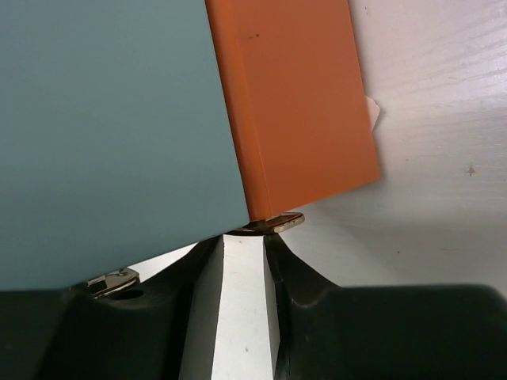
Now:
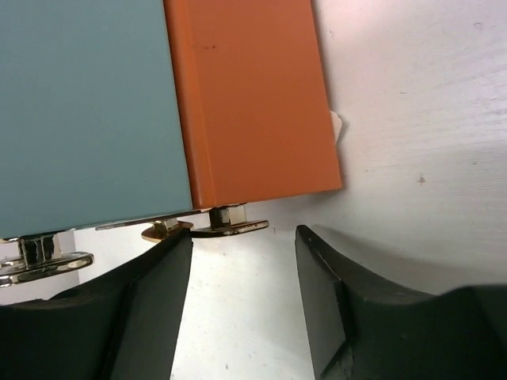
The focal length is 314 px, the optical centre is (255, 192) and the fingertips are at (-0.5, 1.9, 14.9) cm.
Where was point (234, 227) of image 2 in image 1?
[272, 226]
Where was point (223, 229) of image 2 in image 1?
[262, 228]
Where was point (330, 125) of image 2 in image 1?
[366, 113]
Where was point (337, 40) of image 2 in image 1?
[371, 17]
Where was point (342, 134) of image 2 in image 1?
[379, 120]
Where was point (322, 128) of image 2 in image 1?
[361, 117]
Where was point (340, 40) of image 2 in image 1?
[375, 17]
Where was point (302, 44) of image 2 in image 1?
[338, 24]
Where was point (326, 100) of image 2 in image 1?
[362, 86]
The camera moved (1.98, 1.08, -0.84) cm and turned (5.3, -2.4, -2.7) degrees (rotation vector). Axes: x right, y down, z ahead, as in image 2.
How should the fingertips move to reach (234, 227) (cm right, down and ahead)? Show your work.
Match in image 1: (272, 226)
Lens distortion: small
With the camera's turn undone = (272, 226) rotated by (-5.3, 2.4, 2.7) degrees = (283, 257)
Shift in x = 283 − 234 = 49 px
Pixels from centre = 283 − 255 = 28 px
Depth = (focal length × move right − pixels from centre × move ahead) / shift = (314 × 1.98 − 28 × (-0.84)) / 49 = (621.72 − (-23.52)) / 49 = 645.24 / 49 = 13.2 cm
Right of the camera = (x − centre x) × depth / focal length = (234 − 255) × 13.2 / 314 = -0.9 cm
Down from the camera = (y − centre y) × depth / focal length = (227 − 192) × 13.2 / 314 = 1.5 cm
From the fingertips = (right, down, depth) − fingertips = (-0.9, 1.5, 13.2) − (-0.5, 1.9, 14.9) = (-0.4, -0.4, -1.7) cm
If I closed now, would that point be between the fingertips? maybe
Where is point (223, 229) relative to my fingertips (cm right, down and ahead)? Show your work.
Match in image 1: (262, 228)
Lens distortion: small
With the camera's turn undone = (262, 228) rotated by (-5.3, 2.4, 2.7) degrees = (273, 259)
Shift in x = 273 − 223 = 50 px
Pixels from centre = 273 − 255 = 18 px
Depth = (focal length × move right − pixels from centre × move ahead) / shift = (314 × 1.98 − 18 × (-0.84)) / 50 = (621.72 − (-15.12)) / 50 = 636.84 / 50 = 12.7 cm
Right of the camera = (x − centre x) × depth / focal length = (223 − 255) × 12.7 / 314 = -1.3 cm
Down from the camera = (y − centre y) × depth / focal length = (229 − 192) × 12.7 / 314 = 1.5 cm
From the fingertips = (right, down, depth) − fingertips = (-1.3, 1.5, 12.7) − (-0.5, 1.9, 14.9) = (-0.8, -0.4, -2.2) cm
If I closed now, would that point be between the fingertips? no
